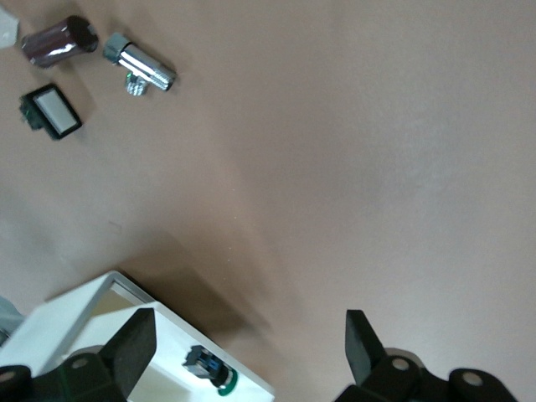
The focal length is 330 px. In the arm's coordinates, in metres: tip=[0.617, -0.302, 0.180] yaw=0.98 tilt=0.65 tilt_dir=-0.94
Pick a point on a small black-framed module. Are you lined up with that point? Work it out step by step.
Small black-framed module: pixel (45, 108)
Spot straight below the gripper: (308, 146)
Offset right in the image ~ -0.268 m
Offset up in the image ~ 0.024 m
Image right, in the arm's axes = (cos(yaw), sin(yaw)) = (cos(0.98), sin(0.98)) = (0.557, 0.830)
Image up, in the arm's axes = (-sin(yaw), cos(yaw)) = (-0.830, 0.557)
Move = offset right * image right + offset up * image up = -0.268 * (0.557, 0.830) + 0.024 * (-0.830, 0.557) = (-0.169, -0.209) m
Target = tip + move = (0.617, -0.302) + (-0.169, -0.209) = (0.448, -0.511) m
Distance to move = sqrt((-0.169)**2 + (-0.209)**2) = 0.269 m
Lined up (within 0.02 m)? 0.269 >= 0.02, so no
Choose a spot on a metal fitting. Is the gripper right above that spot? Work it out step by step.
Metal fitting: pixel (147, 70)
Spot straight below the gripper: (308, 146)
Offset right in the image ~ -0.139 m
Offset up in the image ~ 0.067 m
Image right, in the arm's axes = (cos(yaw), sin(yaw)) = (cos(0.98), sin(0.98)) = (0.557, 0.830)
Image up, in the arm's axes = (-sin(yaw), cos(yaw)) = (-0.830, 0.557)
Move = offset right * image right + offset up * image up = -0.139 * (0.557, 0.830) + 0.067 * (-0.830, 0.557) = (-0.133, -0.078) m
Target = tip + move = (0.617, -0.302) + (-0.133, -0.078) = (0.484, -0.380) m
Distance to move = sqrt((-0.133)**2 + (-0.078)**2) = 0.154 m
Lined up (within 0.02 m)? 0.154 >= 0.02, so no
